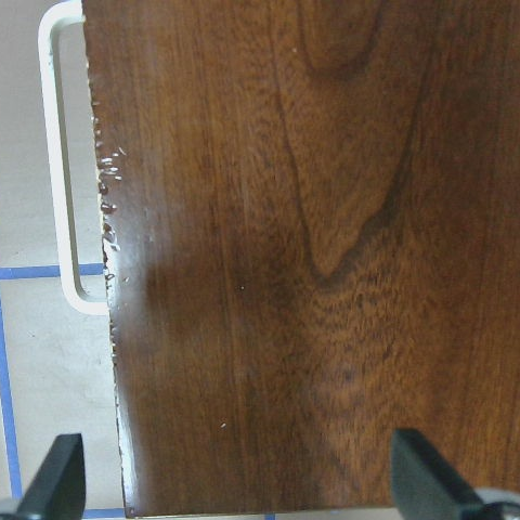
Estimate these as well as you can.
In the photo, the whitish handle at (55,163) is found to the left of the gripper.
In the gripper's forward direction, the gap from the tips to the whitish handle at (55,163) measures twelve centimetres.
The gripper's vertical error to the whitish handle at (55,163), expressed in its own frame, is ten centimetres up.
